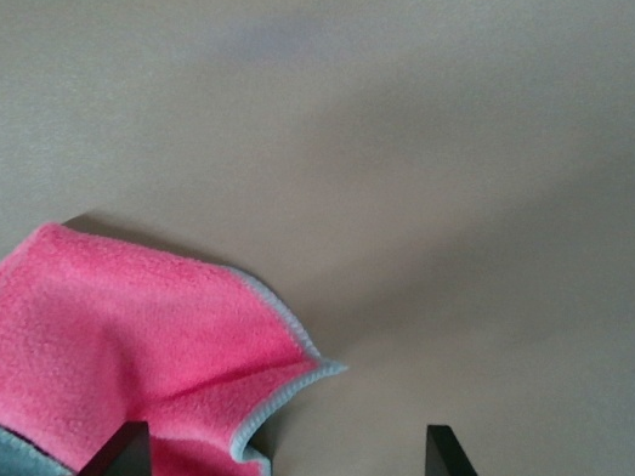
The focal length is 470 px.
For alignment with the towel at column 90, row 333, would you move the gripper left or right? Should be left.
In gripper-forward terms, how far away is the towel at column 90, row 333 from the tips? The towel at column 90, row 333: 3.6 centimetres.
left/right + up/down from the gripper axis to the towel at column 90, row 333 You'd move 8.6 centimetres left and 2.6 centimetres up.
